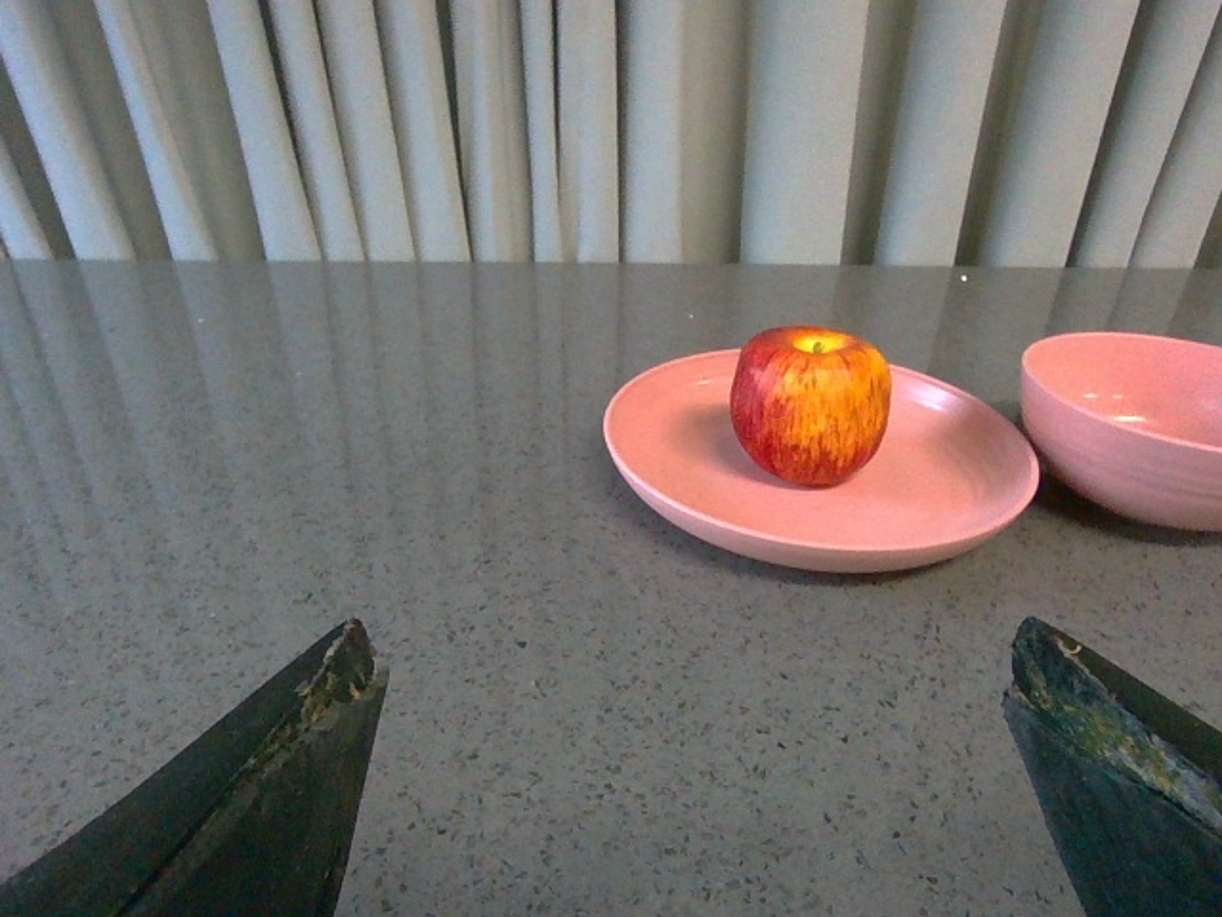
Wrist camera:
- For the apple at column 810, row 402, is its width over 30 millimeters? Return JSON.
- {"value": true}
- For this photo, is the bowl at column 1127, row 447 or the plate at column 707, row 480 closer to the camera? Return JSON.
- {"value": "bowl"}
